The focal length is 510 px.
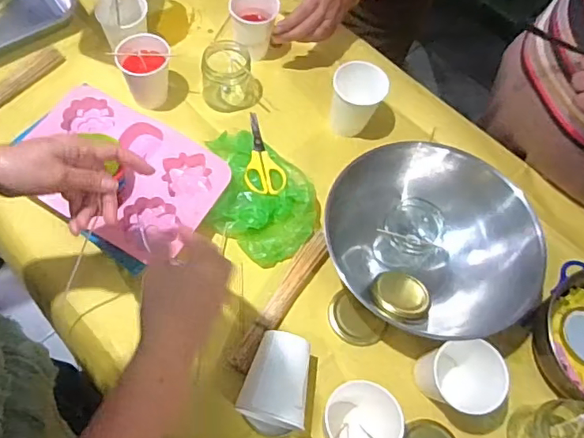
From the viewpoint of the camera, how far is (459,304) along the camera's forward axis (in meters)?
0.660

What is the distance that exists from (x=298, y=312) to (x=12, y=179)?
14.02 inches

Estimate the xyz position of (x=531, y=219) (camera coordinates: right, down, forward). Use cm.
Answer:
(26.0, 0.0, 60.1)

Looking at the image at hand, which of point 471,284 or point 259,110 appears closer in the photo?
point 471,284

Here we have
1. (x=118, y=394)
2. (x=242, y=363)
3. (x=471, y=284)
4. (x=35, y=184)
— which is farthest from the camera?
(x=471, y=284)

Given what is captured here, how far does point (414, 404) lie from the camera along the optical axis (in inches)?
23.77

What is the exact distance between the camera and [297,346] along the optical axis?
550 mm

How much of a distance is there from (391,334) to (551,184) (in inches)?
12.08

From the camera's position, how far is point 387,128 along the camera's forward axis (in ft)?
2.482

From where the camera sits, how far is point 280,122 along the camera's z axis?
74.2cm

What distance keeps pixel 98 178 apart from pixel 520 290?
475mm

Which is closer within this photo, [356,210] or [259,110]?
[356,210]

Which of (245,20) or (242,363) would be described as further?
(245,20)

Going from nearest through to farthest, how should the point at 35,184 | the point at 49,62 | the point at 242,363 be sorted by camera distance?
1. the point at 35,184
2. the point at 242,363
3. the point at 49,62

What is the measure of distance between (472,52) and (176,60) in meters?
0.953

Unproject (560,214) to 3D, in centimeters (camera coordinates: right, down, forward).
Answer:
(34.1, -0.6, 70.8)

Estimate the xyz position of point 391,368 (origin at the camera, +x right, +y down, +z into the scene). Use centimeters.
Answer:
(11.3, 17.3, 61.5)

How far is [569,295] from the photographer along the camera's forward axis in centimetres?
64.5

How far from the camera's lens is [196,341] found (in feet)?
1.315

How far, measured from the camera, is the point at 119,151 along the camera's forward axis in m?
0.461

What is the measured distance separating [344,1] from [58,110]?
420 millimetres

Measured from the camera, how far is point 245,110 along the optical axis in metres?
0.745

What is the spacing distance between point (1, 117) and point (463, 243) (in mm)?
649
